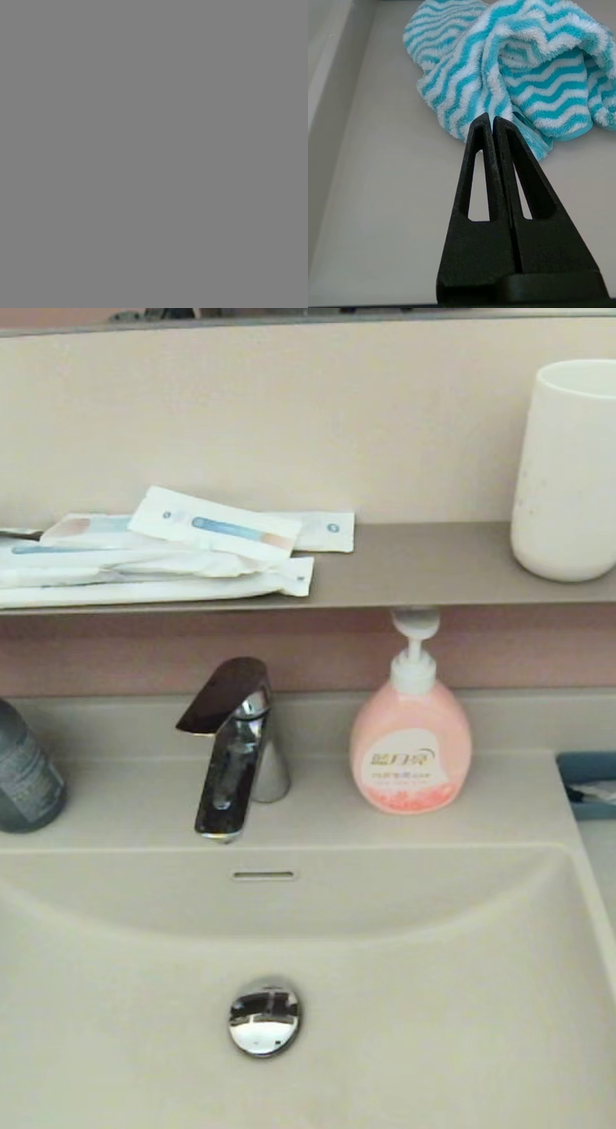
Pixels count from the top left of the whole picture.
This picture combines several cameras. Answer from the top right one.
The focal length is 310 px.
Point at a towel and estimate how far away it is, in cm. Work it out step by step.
Position in the image: (528, 59)
Edge pixels: (421, 96), (613, 38)
Size in the image = √((613 - 421)² + (96 - 38)²) = 201 px
Real size ≈ 18.3 cm
Distance = focal length × real size / size in the image = 310 × 18.3 / 201 = 28.2 cm
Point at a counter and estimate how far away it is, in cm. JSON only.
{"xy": [403, 179], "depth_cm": 29.7}
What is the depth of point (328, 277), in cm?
25.4
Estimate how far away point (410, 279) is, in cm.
25.1
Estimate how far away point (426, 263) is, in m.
0.258
